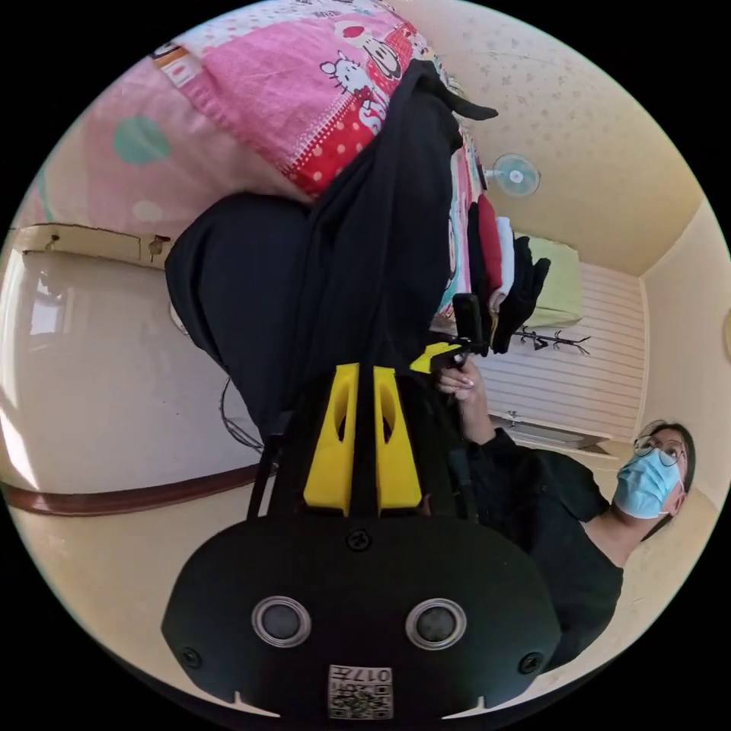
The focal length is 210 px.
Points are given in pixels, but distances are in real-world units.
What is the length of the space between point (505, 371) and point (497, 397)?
35.3 centimetres

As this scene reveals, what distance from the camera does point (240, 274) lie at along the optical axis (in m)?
0.161

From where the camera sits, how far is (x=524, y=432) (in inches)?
79.93

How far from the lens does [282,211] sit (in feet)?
0.554

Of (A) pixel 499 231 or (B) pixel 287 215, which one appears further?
(A) pixel 499 231

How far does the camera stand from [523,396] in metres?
2.351

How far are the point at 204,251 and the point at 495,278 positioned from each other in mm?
873

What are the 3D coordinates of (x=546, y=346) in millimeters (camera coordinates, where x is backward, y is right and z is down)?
(-2215, 2300, -352)

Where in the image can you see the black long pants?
[334, 266]

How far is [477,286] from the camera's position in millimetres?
730

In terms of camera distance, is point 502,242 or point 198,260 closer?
point 198,260

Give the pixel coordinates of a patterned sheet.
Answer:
(252, 98)

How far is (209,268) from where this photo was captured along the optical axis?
0.499ft

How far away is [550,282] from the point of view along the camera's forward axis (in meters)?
1.883

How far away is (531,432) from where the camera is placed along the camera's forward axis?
200.0cm

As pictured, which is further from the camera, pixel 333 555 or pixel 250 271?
pixel 250 271

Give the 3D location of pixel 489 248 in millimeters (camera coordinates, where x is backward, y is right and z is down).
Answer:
(-668, 462, -482)

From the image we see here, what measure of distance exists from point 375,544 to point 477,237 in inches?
37.40

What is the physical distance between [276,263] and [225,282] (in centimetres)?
5.1
